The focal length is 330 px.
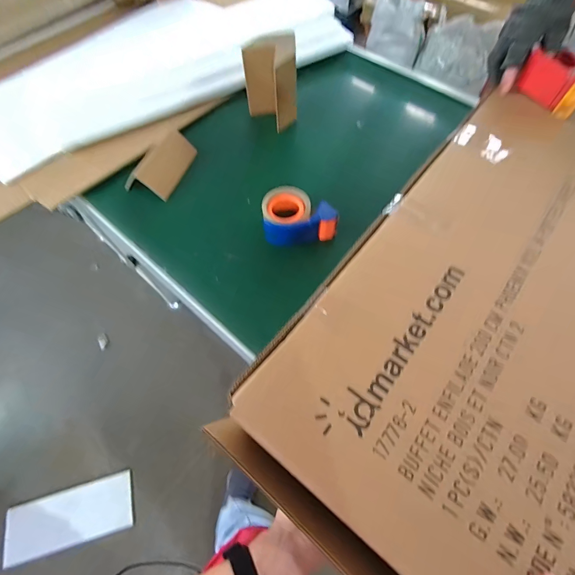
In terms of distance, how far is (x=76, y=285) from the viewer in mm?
1509

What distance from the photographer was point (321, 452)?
336 mm

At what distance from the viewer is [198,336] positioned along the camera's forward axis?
123.4 cm

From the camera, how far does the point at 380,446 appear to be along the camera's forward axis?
334mm

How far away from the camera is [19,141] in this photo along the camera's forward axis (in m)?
0.936

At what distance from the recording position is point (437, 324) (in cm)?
38.6

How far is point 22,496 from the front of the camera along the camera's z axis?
1.020 metres

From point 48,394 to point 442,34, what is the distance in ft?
7.838

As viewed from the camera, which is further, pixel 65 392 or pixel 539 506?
pixel 65 392

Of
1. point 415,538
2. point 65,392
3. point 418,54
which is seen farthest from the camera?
point 418,54

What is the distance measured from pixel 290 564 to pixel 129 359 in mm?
1049

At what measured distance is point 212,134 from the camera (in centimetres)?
78.4

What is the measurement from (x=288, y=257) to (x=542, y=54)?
50.2cm

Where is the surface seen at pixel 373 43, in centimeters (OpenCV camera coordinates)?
(42.6, -121.0, 162.3)

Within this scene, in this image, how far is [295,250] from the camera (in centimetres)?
64.6

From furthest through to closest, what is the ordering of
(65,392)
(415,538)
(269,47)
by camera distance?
(65,392), (269,47), (415,538)

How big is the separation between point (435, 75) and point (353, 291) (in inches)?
66.35

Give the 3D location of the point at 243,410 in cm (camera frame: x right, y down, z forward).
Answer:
(-4.8, 13.3, 35.6)

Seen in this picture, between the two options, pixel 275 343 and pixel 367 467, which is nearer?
pixel 367 467

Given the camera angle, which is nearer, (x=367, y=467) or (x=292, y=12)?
(x=367, y=467)

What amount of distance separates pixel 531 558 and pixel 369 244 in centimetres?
35.3

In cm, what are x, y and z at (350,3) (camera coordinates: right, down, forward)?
(35.8, -160.7, 185.7)

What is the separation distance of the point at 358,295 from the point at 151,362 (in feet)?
3.374
